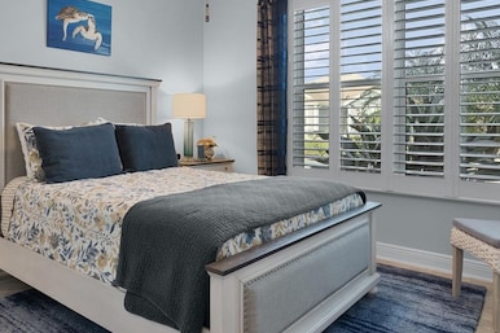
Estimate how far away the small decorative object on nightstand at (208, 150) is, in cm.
438.7
